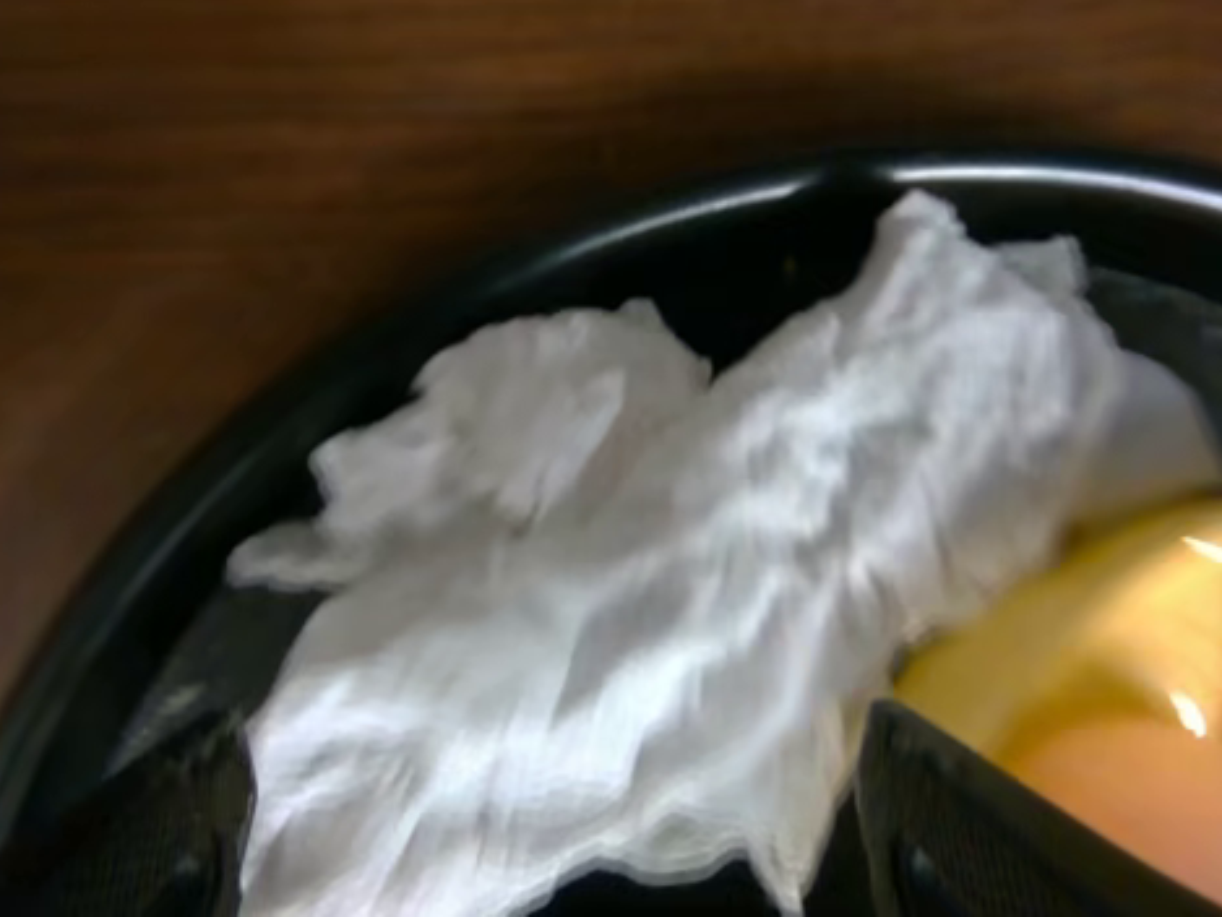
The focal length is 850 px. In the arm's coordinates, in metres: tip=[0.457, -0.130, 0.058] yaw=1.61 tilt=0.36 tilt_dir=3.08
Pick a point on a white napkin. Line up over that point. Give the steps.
White napkin: at (650, 556)
Going straight down, the gripper lands at: (548, 670)
Error right in the image ≈ 0.015 m
Error up in the image ≈ 0.017 m
Image right, in the arm's axes = (cos(yaw), sin(yaw)) = (cos(1.61), sin(1.61)) = (-0.039, 0.999)
Image up, in the arm's axes = (-sin(yaw), cos(yaw)) = (-0.999, -0.039)
Move = error right × image right + error up × image up = 0.015 × (-0.039, 0.999) + 0.017 × (-0.999, -0.039) = (-0.018, 0.014) m
New position = tip + move = (0.457, -0.130) + (-0.018, 0.014) = (0.439, -0.116) m
Length of the move = √((-0.018)² + 0.014²) = 0.023 m
Lined up before the move (within 0.02 m)? 0.023 ≥ 0.02, so no
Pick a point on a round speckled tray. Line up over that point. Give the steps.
Round speckled tray: at (170, 644)
Going straight down, the gripper lands at: (548, 670)
Error right in the image ≈ -0.067 m
Error up in the image ≈ -0.007 m (measured parallel to the ground, though from here the point appears above the landing spot)
Image right, in the arm's axes = (cos(yaw), sin(yaw)) = (cos(1.61), sin(1.61)) = (-0.039, 0.999)
Image up, in the arm's axes = (-sin(yaw), cos(yaw)) = (-0.999, -0.039)
Move = error right × image right + error up × image up = -0.067 × (-0.039, 0.999) + (-0.007) × (-0.999, -0.039) = (0.010, -0.067) m
New position = tip + move = (0.457, -0.130) + (0.010, -0.067) = (0.467, -0.197) m
Length of the move = √(0.010² + (-0.067)²) = 0.068 m
Lined up before the move (within 0.02 m)? 0.068 ≥ 0.02, so no
